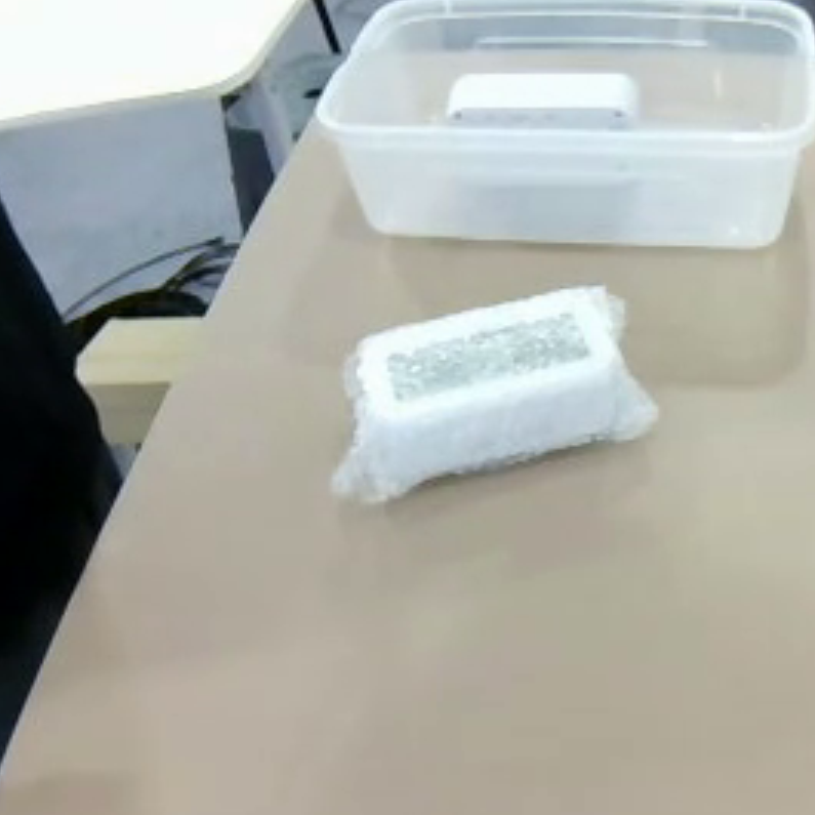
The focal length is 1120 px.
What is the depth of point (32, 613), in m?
0.742
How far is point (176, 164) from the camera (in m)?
2.556
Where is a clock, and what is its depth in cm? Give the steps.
Location: (539, 96)
Edge pixels: (450, 101), (638, 101)
Span in the image = 638 - 450 = 188 px
Real span ≈ 13.1 cm
Distance from the camera = focal length * real span / span in the image = 1120 * 13.1 / 188 = 78.0 cm
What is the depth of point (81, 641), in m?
0.574
